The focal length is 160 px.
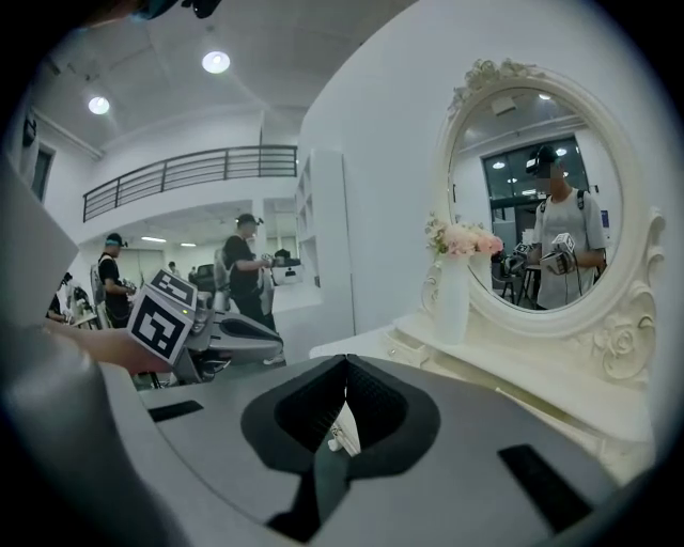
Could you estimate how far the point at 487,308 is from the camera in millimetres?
334

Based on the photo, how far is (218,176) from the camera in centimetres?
245.8

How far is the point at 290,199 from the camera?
3086 millimetres

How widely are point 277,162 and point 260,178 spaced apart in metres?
0.501

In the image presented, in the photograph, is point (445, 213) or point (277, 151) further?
point (277, 151)

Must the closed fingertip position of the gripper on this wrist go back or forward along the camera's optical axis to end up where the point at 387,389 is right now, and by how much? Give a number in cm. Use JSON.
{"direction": "back", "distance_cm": 4.1}

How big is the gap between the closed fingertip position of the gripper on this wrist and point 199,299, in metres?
0.189

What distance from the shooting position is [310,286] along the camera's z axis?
1.718 m

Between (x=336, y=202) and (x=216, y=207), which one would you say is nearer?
(x=336, y=202)

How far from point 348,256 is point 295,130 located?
3.622 metres

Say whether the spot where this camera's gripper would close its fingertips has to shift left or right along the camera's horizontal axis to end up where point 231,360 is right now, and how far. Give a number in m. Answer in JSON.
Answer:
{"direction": "left", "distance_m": 0.127}

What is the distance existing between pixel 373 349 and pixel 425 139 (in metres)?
0.779

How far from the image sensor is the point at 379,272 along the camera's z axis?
2.833ft

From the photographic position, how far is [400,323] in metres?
0.532

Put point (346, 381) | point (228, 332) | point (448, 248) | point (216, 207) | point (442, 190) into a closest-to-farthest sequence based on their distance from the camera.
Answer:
1. point (346, 381)
2. point (228, 332)
3. point (448, 248)
4. point (442, 190)
5. point (216, 207)

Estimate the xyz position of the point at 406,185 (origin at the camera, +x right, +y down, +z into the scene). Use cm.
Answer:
(24.6, -37.1, 58.9)

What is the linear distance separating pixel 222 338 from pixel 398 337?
48.8 cm

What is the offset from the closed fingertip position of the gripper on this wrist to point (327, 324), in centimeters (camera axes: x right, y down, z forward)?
(-13.6, 31.6, 108.7)

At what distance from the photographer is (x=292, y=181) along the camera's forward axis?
118.43 inches

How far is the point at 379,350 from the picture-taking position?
20.49 inches

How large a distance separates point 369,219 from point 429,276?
513mm

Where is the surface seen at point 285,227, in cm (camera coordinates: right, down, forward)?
(-127.5, -102.9, 320.6)

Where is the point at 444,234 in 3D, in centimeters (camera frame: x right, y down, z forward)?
(23.0, -9.8, 34.1)

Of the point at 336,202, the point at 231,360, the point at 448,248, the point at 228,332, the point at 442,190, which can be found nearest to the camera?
the point at 231,360

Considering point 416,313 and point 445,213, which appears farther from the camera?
point 416,313

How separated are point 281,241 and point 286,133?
8.087ft

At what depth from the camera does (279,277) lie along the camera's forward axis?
7.885 feet
